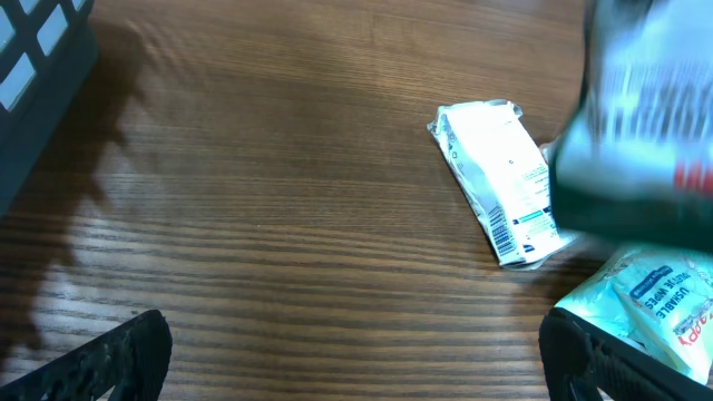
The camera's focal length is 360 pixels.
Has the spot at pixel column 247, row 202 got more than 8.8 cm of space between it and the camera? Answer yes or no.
yes
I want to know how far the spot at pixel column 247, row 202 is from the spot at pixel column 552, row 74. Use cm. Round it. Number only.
31
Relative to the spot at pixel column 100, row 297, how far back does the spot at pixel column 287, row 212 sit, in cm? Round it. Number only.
4
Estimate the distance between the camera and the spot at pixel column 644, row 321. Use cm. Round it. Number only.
18
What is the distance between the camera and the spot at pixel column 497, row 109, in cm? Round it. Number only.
26
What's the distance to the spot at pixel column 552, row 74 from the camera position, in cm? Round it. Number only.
35
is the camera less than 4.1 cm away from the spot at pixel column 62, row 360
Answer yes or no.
no
